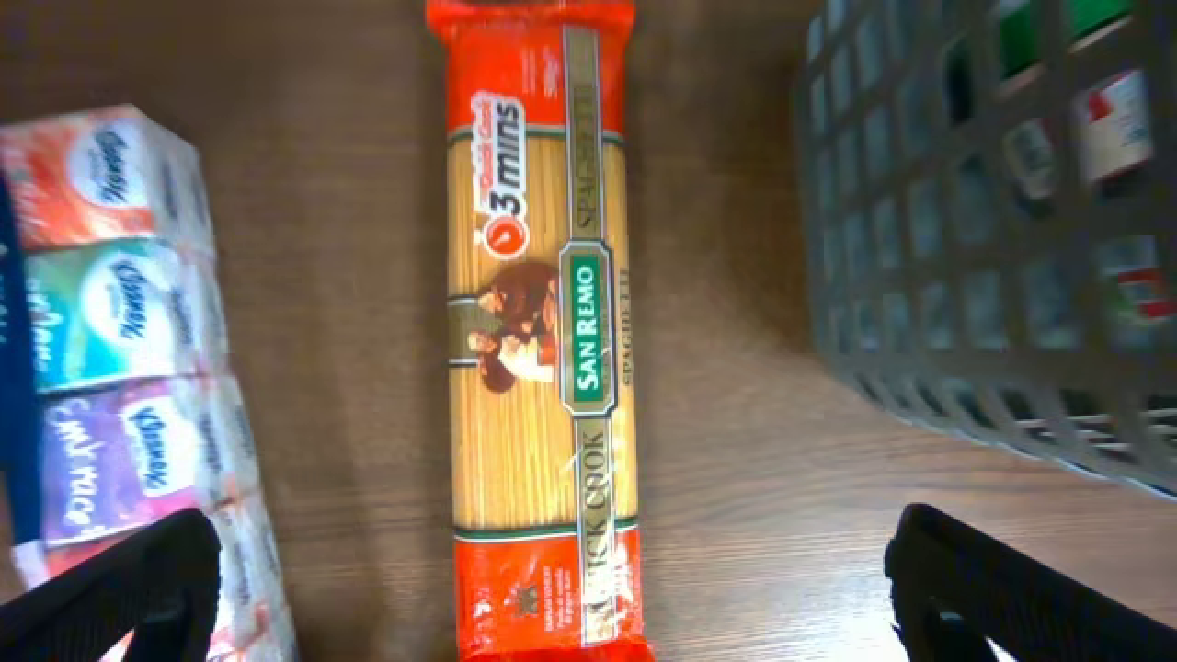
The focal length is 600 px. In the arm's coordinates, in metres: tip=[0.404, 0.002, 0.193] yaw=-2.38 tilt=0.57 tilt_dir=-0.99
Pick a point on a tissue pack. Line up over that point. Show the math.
Tissue pack: pixel (111, 331)
Spot straight below the gripper: (541, 446)
Error right in the picture ≈ -0.163 m
Error up in the picture ≈ 0.045 m
Picture right, in the arm's axes = (cos(yaw), sin(yaw)) = (cos(-2.38), sin(-2.38)) = (-0.724, -0.690)
Picture up, in the arm's axes = (-sin(yaw), cos(yaw)) = (0.690, -0.724)
Move = error right · picture right + error up · picture up = -0.163 · (-0.724, -0.690) + 0.045 · (0.690, -0.724) = (0.149, 0.080) m
New position = tip + move = (0.404, 0.002) + (0.149, 0.080) = (0.553, 0.082) m
Length of the move = √(0.149² + 0.080²) = 0.169 m
Lined up before moving (within 0.02 m)? 0.169 ≥ 0.02, so no
